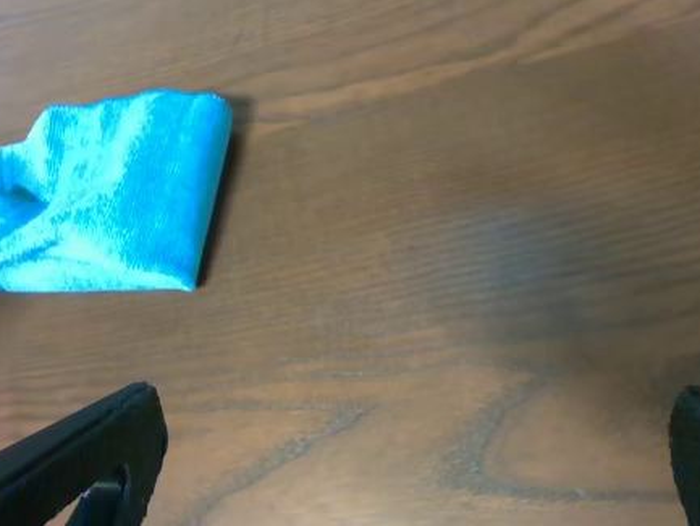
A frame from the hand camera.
Q: Need the left-right offset of the blue cloth seen at [88, 216] wrt the fingertips. [centimetres] A rough figure will do. Leave out the unit. Positive means right.
A: -17
Q: remaining TCP advance to the blue cloth seen at [88, 216] in centimetres? A rough figure will do. Leave out the unit.
A: 18
